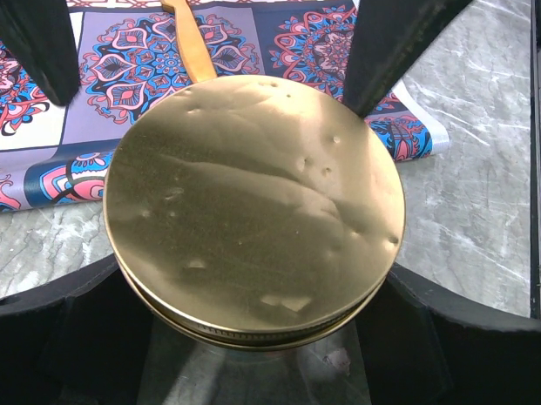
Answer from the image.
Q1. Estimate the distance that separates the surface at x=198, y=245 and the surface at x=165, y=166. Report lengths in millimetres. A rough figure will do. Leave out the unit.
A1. 24

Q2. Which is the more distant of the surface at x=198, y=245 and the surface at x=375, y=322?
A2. surface at x=375, y=322

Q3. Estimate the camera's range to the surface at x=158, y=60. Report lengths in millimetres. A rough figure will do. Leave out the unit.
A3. 213

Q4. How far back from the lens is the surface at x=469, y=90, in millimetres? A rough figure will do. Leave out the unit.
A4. 212

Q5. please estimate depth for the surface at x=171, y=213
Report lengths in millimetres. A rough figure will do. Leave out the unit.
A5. 85

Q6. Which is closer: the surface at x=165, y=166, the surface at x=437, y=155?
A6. surface at x=165, y=166

